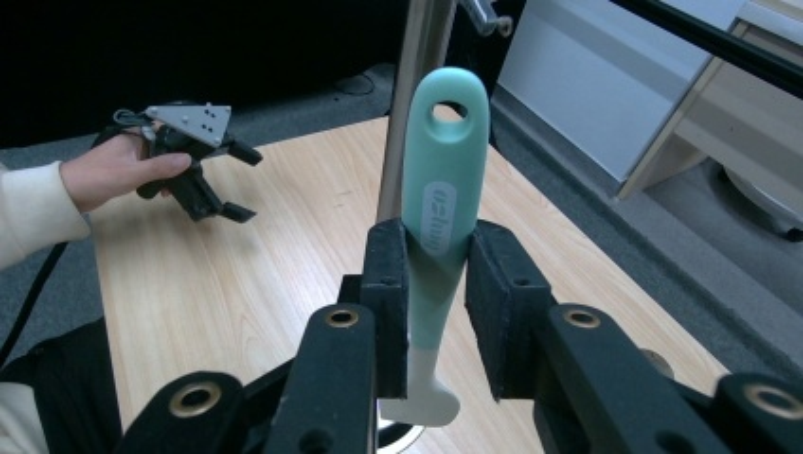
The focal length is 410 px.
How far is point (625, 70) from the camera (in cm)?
139.5
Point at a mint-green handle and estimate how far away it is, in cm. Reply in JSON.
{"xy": [444, 142], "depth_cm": 8.5}
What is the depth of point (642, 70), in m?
1.347
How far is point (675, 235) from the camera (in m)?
1.508
